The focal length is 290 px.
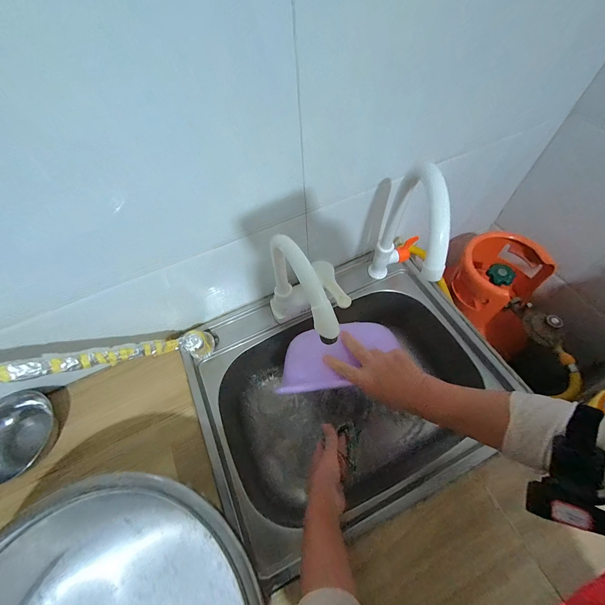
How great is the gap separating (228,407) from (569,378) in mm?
702

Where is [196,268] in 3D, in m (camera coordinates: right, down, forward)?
(-0.198, -0.064, 0.545)

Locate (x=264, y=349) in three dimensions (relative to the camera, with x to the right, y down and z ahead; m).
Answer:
(-0.088, 0.109, 0.674)

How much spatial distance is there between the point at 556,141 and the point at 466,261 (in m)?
0.33

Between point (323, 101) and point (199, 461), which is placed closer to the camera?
point (199, 461)

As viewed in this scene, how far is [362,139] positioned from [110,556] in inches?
39.36

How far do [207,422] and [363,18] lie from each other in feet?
2.91

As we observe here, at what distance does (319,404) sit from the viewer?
64.8cm

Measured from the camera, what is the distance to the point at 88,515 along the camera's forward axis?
41.3cm

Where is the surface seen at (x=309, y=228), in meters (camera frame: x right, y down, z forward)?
(0.013, -0.131, 0.519)

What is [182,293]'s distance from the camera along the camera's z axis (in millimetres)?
556

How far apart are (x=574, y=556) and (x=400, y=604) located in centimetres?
23.4

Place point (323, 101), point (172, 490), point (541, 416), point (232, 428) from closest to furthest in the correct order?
point (541, 416), point (172, 490), point (232, 428), point (323, 101)

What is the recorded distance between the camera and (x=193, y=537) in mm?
400

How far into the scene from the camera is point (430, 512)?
426mm

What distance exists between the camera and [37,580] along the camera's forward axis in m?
0.38

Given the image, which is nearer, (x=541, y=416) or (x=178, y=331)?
(x=541, y=416)

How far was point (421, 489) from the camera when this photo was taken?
0.44 meters

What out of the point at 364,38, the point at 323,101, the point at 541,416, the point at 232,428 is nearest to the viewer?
the point at 541,416

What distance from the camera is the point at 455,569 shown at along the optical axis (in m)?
0.39

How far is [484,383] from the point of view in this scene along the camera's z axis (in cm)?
52.3

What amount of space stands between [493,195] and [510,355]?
16.11 inches

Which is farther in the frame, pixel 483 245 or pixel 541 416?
pixel 483 245
